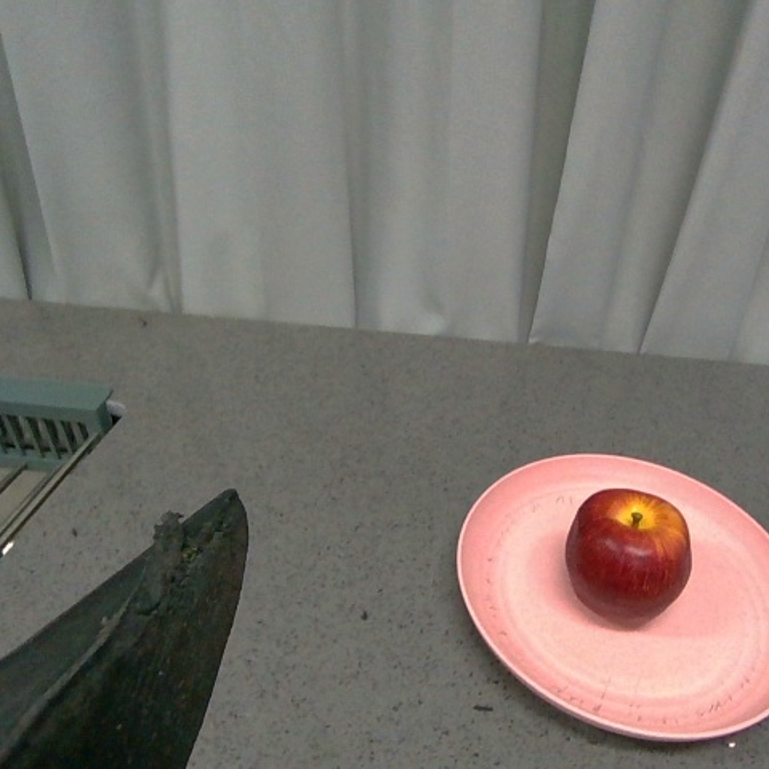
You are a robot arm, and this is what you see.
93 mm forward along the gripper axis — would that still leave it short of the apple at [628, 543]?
yep
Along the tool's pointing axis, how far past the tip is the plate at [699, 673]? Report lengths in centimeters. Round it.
Estimated 17 cm.
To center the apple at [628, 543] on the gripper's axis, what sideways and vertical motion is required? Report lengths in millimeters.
The sideways and vertical offset from the gripper's axis to the apple at [628, 543] is 96 mm right and 196 mm down.
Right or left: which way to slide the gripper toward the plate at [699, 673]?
Right for the plate at [699, 673].
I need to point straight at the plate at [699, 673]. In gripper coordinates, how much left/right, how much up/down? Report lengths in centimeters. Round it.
The gripper should go 14 cm right and 27 cm down.
